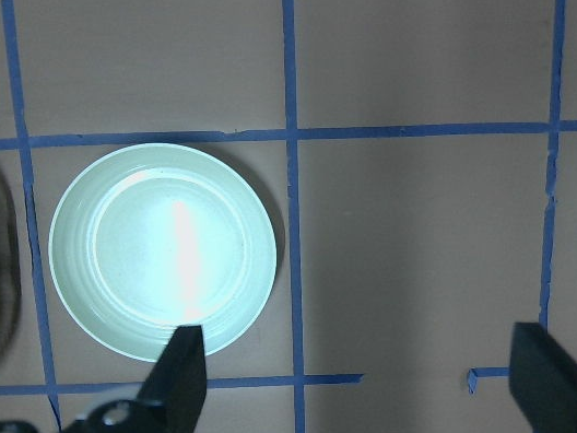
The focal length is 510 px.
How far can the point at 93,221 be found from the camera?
1.538 ft

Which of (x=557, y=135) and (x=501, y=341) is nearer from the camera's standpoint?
(x=557, y=135)

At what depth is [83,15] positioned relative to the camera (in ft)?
1.459

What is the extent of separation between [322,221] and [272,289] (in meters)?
0.080

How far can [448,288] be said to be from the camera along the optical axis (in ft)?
1.569

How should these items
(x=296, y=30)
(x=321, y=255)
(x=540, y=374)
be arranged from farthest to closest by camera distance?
(x=321, y=255), (x=296, y=30), (x=540, y=374)

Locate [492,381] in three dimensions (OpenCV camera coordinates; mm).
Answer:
(202, 163, 495)

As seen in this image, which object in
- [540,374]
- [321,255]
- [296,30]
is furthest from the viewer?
[321,255]

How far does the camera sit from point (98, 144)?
464mm

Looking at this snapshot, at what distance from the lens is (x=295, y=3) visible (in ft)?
1.433

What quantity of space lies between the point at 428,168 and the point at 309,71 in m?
0.138

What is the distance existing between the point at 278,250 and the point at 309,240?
0.031 meters

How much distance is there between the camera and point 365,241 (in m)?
0.472

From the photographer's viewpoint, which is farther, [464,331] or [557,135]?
[464,331]

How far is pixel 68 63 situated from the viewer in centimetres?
45.2

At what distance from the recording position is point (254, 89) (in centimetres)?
45.1

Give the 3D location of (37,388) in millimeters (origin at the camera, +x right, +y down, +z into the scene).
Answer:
(-241, 166, 508)

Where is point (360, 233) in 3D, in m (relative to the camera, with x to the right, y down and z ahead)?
(0.066, 0.016, 0.471)

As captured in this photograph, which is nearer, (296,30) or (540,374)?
(540,374)

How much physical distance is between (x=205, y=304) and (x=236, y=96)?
7.57 inches

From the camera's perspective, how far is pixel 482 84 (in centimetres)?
44.3

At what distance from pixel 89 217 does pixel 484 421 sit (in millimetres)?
428

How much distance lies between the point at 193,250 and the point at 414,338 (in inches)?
8.89
